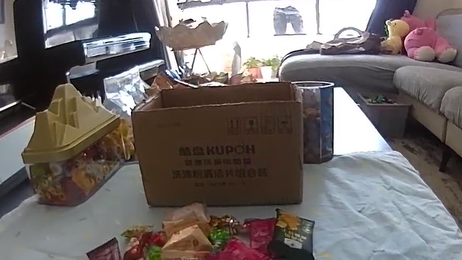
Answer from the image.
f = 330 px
Input: When packing a bag, which of the dark green packet @ <291, 243> or the beige mountain-shaped lid is the less bulky item to fit in?
Output: the dark green packet
Input: For a product photo, which of the dark green packet @ <291, 243> or the cardboard box @ <213, 145> would need the bigger light tent?
Output: the cardboard box
Input: Is it wrong to say that the beige mountain-shaped lid sits left of the dark green packet @ <291, 243> from the camera's point of view?
Output: no
Input: If the arm picks up the beige mountain-shaped lid and sets it down on the dark green packet @ <291, 243>, is its sideways motion in the image leftward?
Output: no
